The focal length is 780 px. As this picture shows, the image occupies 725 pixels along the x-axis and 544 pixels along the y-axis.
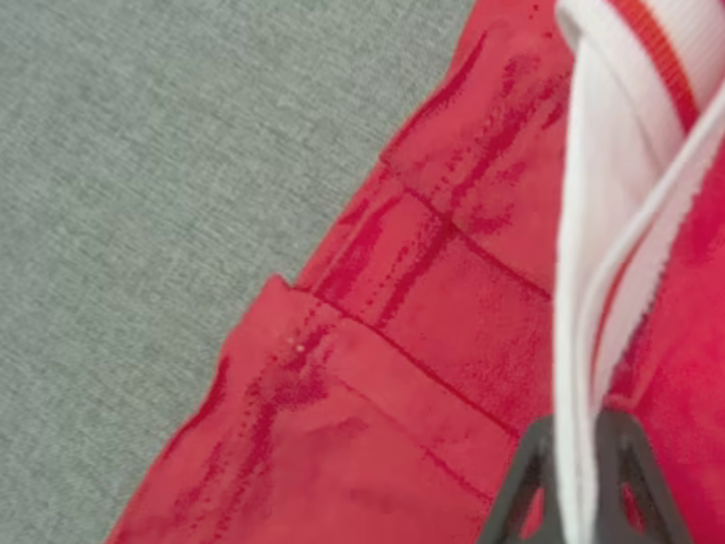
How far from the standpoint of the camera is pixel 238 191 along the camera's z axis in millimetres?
186

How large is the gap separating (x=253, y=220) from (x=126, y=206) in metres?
0.030

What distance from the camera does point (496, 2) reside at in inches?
6.98

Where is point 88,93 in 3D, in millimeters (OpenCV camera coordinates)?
(-61, -40, 204)

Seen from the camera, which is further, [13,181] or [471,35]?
[13,181]

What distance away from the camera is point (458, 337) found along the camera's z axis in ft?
0.525

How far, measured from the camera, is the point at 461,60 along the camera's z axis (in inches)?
6.91

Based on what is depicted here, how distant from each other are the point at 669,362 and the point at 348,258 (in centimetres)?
7.0

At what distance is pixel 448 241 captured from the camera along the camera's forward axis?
16.5cm

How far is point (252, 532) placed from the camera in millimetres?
161

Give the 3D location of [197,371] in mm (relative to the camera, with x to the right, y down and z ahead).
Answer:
(-35, 22, 178)

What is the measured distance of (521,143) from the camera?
164mm

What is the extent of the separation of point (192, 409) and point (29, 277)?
5.1 cm

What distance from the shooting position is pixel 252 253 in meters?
0.181

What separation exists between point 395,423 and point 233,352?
0.037m

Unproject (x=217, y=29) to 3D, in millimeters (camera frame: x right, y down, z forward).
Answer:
(-32, -55, 199)

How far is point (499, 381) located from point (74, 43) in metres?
0.131

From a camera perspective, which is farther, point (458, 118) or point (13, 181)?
point (13, 181)

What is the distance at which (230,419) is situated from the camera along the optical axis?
165 millimetres
